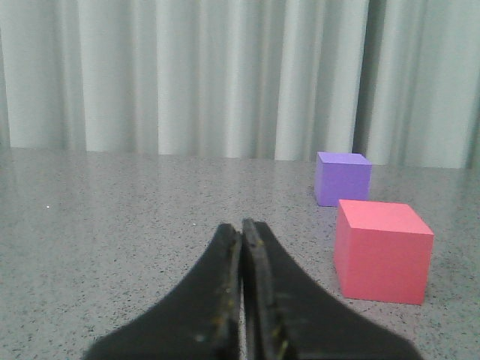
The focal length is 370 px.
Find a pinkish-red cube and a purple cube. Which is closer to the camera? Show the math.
Pinkish-red cube: at (384, 243), depth ~ 27.7 cm
Purple cube: at (342, 174), depth ~ 47.1 cm
Compare the depths: 27.7 < 47.1
Answer: pinkish-red cube
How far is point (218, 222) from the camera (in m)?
0.424
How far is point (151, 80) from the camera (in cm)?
71.2
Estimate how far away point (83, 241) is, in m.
0.370
